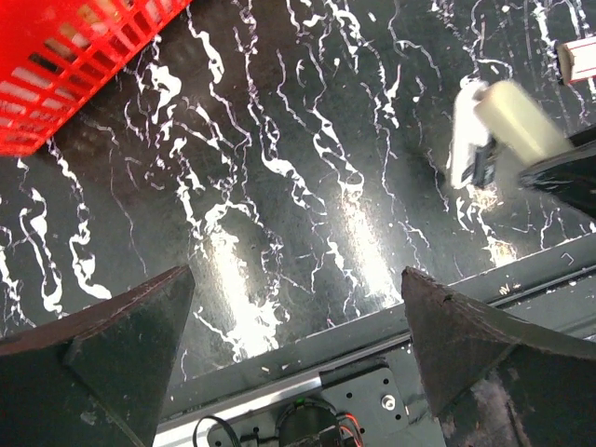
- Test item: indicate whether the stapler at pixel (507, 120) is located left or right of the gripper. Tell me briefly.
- In this image, the stapler at pixel (507, 120) sits on the gripper's right.
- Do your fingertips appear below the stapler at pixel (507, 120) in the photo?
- Yes.
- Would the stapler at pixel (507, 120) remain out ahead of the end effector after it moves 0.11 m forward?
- Yes
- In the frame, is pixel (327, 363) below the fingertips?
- Yes.
